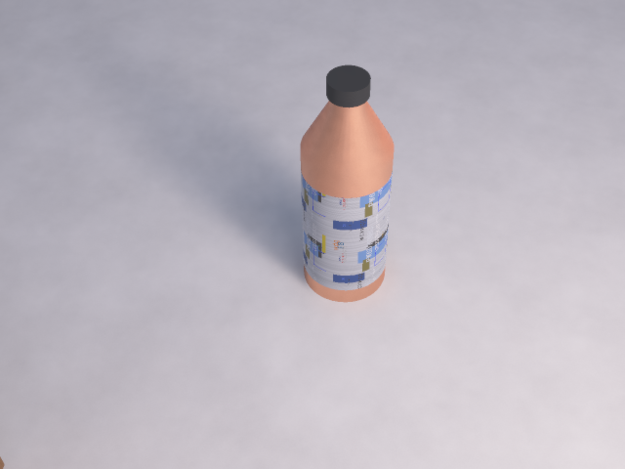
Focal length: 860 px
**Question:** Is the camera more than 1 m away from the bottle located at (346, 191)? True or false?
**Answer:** False

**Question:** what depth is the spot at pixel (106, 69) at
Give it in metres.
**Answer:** 0.919 m

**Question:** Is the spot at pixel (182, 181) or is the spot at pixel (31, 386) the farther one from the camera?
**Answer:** The spot at pixel (182, 181)

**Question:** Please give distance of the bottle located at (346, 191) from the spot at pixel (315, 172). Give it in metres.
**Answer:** 0.025 m

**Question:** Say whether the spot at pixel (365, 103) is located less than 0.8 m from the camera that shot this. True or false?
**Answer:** True

